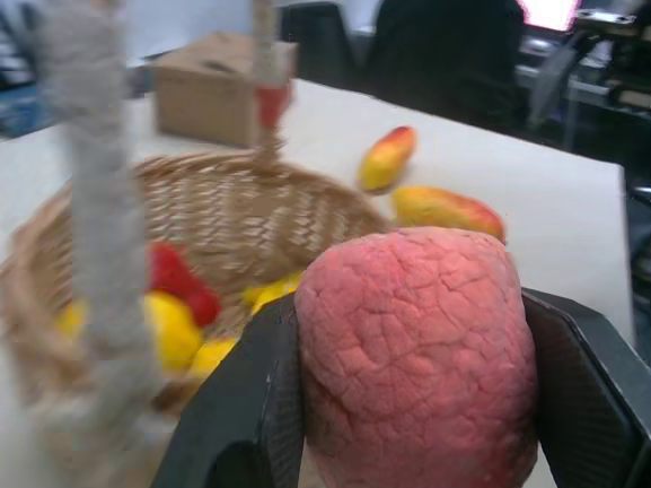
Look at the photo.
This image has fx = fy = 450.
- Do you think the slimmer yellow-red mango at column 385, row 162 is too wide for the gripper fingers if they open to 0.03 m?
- yes
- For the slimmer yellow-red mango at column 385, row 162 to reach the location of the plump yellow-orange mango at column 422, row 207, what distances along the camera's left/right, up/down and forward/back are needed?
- right 0.032 m, down 0.064 m and back 0.081 m
